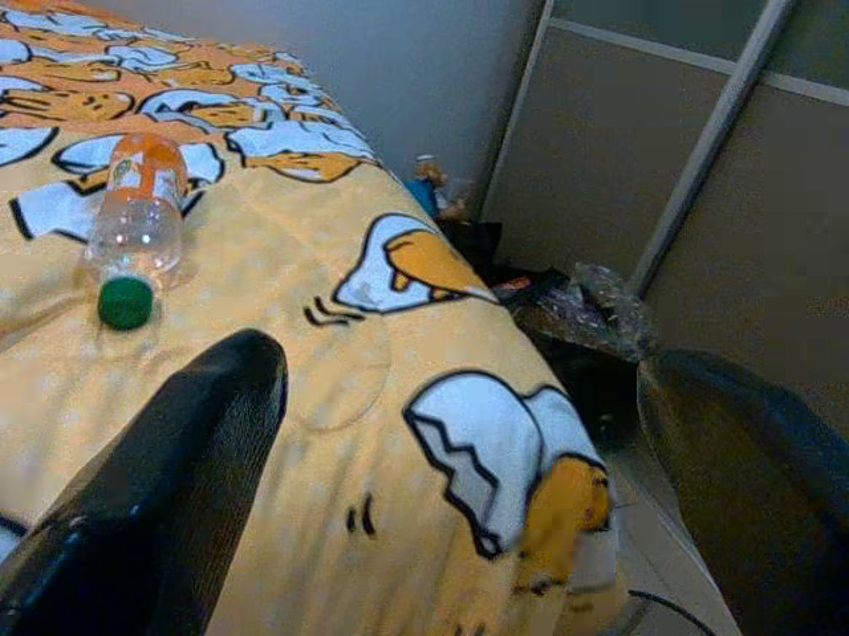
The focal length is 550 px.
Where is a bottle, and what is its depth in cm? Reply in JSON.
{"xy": [134, 248], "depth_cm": 34.5}
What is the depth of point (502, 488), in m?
0.343
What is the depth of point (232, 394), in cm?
7.5
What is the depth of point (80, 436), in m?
0.264
